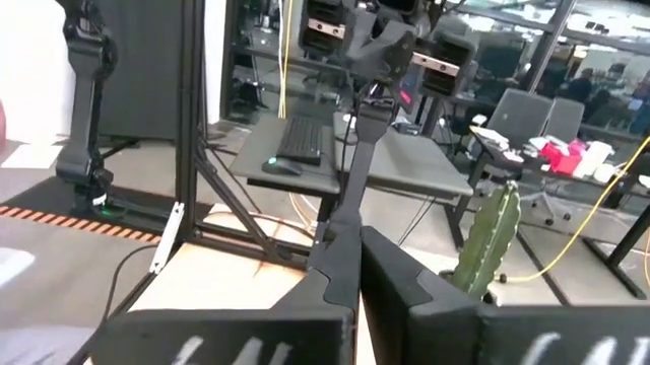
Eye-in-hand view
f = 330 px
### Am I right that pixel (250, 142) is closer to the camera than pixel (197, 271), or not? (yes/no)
No.

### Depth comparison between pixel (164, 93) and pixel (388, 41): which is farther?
Looks like pixel (164, 93).

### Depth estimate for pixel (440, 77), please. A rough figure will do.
I'd estimate 33 cm.

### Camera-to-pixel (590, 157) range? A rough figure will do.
It's about 239 cm away.

